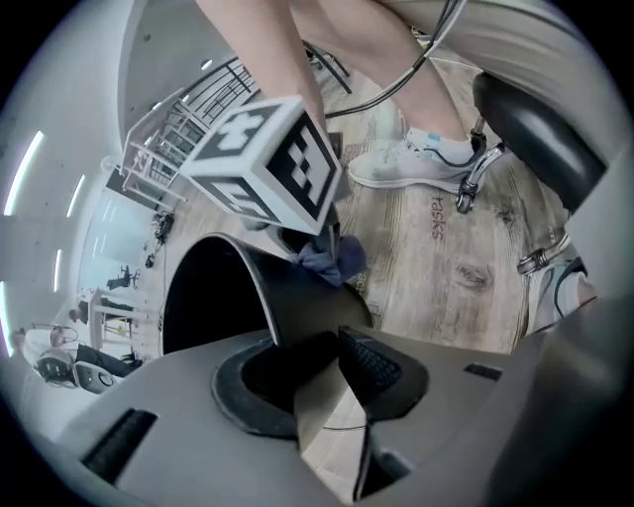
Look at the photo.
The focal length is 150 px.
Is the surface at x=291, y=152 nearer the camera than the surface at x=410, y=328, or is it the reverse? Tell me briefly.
Closer: the surface at x=291, y=152

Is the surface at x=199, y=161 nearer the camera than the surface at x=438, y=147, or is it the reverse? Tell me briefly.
Closer: the surface at x=199, y=161

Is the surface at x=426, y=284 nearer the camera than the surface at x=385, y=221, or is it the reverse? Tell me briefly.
Closer: the surface at x=426, y=284

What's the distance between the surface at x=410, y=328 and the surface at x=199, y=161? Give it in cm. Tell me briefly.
roughly 34.4 centimeters

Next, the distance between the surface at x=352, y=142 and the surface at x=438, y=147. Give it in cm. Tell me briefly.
roughly 31.8 centimeters

